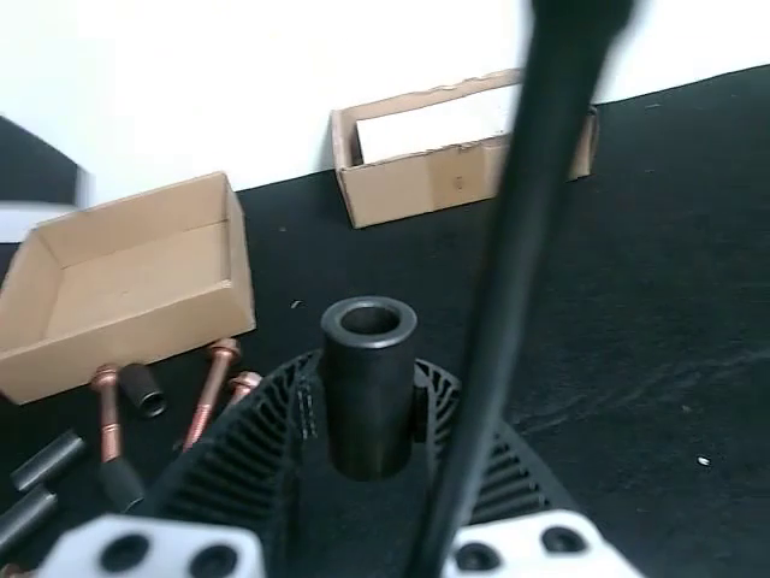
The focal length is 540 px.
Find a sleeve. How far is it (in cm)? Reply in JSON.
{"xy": [367, 349], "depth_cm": 10.1}
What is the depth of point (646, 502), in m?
0.218
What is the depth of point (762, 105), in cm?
40.4
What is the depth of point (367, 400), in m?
0.108
